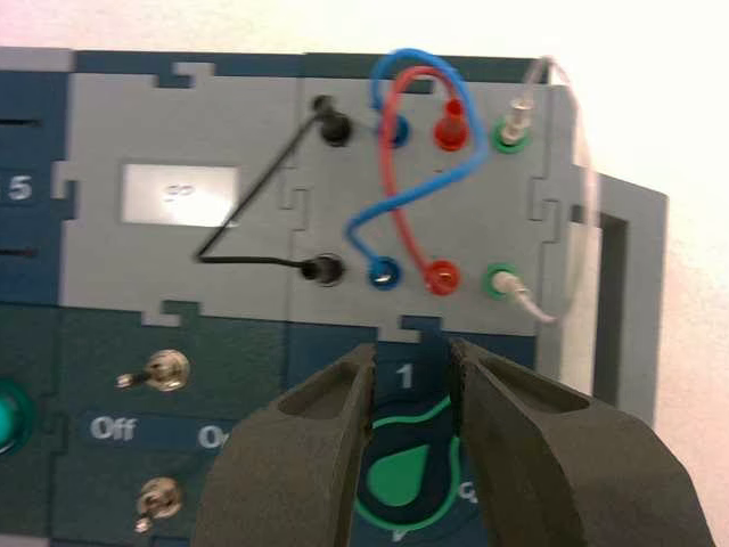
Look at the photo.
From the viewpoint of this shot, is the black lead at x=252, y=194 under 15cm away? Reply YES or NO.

NO

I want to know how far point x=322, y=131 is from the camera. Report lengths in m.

~0.190m

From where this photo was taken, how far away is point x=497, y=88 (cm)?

~18.9cm

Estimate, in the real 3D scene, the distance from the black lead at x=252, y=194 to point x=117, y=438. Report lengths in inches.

~4.6in

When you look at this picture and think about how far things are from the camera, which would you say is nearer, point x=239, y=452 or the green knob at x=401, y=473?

point x=239, y=452

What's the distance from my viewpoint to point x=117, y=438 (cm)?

~20.6cm

